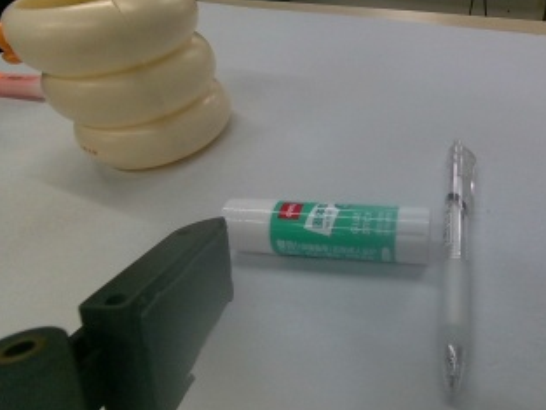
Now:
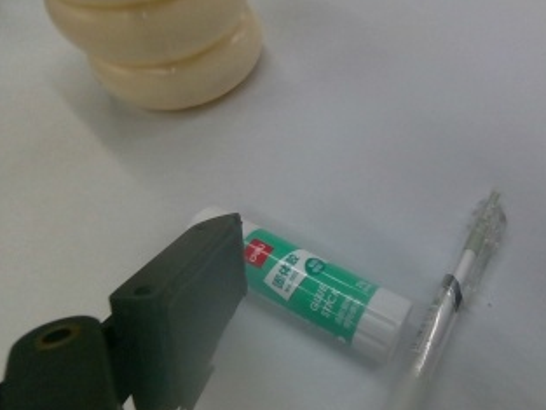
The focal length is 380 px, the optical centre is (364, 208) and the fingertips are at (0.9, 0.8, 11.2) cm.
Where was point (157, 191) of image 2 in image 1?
[169, 221]
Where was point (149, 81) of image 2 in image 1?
[144, 137]
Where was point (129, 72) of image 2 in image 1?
[126, 132]
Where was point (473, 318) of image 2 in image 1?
[480, 222]
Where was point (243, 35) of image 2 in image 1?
[213, 99]
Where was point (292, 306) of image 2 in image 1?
[334, 239]
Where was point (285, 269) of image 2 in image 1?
[320, 212]
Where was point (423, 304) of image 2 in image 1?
[438, 209]
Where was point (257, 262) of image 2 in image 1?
[293, 216]
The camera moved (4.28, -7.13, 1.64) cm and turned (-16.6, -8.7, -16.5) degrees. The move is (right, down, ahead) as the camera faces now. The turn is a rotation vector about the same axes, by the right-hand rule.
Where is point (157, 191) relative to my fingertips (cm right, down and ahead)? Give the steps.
In image 1: (169, 221)
Lens distortion: small
With the camera's turn undone = (169, 221) rotated by (16.6, 8.7, 16.5) degrees = (249, 65)
Parallax in y = 65 - 191 = -126 px
Pixels from centre = 65 - 208 = -143 px
Depth = (focal length · move down - pixels from centre · move ahead) / parallax = (380 · (-7.13) - (-143) · 1.64) / (-126) = (-2709.4 - (-234.52)) / (-126) = -2474.88 / (-126) = 19.6 cm
Right of the camera = (x - centre x) · depth / focal length = (157 - 364) · 19.6 / 380 = -10.7 cm
Down from the camera = (y - centre y) · depth / focal length = (191 - 208) · 19.6 / 380 = -0.9 cm
Offset = (right, down, depth) - fingertips = (-10.7, -0.9, 19.6) - (0.9, 0.8, 11.2) = (-11.6, -1.7, 8.4) cm
Between the fingers? no
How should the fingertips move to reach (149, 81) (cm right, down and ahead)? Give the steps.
In image 1: (144, 137)
Lens distortion: small
With the camera's turn undone = (144, 137) rotated by (16.6, 8.7, 16.5) degrees = (239, -33)
Parallax in y = -33 - 81 = -114 px
Pixels from centre = -33 - 208 = -241 px
Depth = (focal length · move down - pixels from centre · move ahead) / parallax = (380 · (-7.13) - (-241) · 1.64) / (-114) = (-2709.4 - (-395.24)) / (-114) = -2314.16 / (-114) = 20.3 cm
Right of the camera ≈ -11.6 cm
Down from the camera ≈ -6.9 cm
Offset = (right, down, depth) - fingertips = (-11.6, -6.9, 20.3) - (0.9, 0.8, 11.2) = (-12.5, -7.7, 9.1) cm
Between the fingers? no
